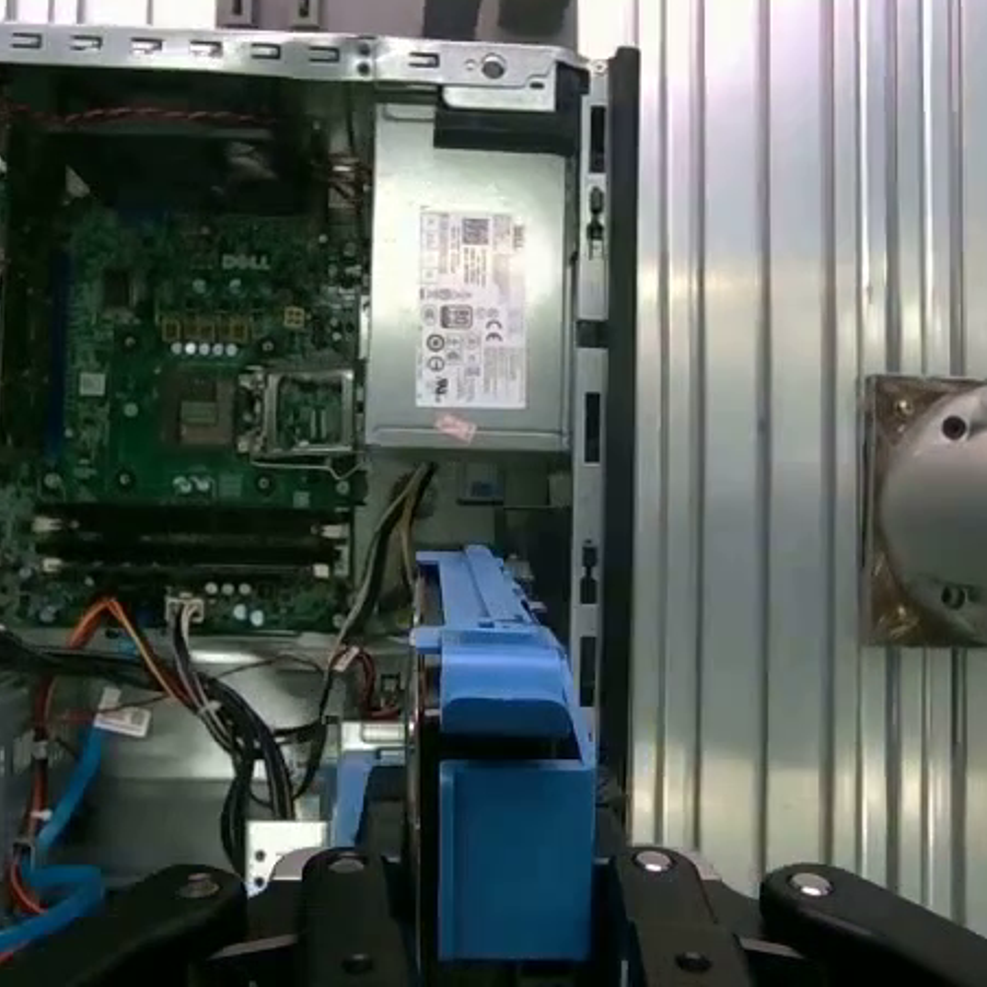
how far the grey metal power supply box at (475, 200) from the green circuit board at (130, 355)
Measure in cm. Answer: roughly 22.8 cm
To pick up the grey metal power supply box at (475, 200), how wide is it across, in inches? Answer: roughly 3.1 in
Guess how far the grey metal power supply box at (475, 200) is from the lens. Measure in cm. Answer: roughly 34.2 cm
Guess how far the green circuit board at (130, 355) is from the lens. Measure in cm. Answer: roughly 47.3 cm
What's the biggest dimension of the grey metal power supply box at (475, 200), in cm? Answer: roughly 11.9 cm
